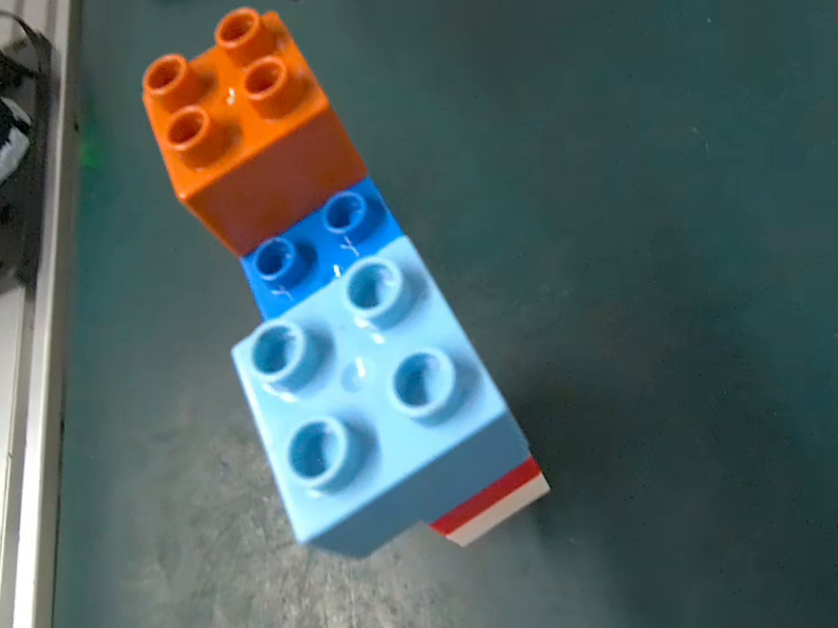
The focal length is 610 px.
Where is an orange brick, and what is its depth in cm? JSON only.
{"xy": [254, 142], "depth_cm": 11.5}
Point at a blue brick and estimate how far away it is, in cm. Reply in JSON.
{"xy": [386, 426], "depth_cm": 9.1}
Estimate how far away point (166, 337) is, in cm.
30.5
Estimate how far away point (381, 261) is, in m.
0.10
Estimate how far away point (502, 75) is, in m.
0.32
